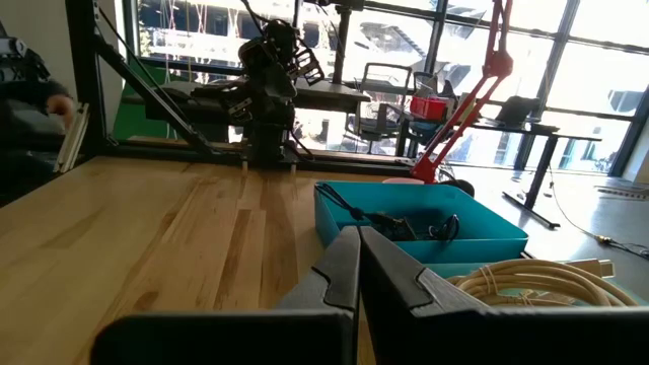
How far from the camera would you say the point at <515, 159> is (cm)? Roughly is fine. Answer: 400 cm
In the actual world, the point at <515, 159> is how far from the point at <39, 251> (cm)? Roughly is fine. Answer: 447 cm
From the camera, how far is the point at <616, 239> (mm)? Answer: 2727 mm
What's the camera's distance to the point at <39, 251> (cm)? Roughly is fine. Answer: 38 cm
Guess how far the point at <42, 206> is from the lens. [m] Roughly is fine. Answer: 0.47 m
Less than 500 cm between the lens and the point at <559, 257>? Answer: yes
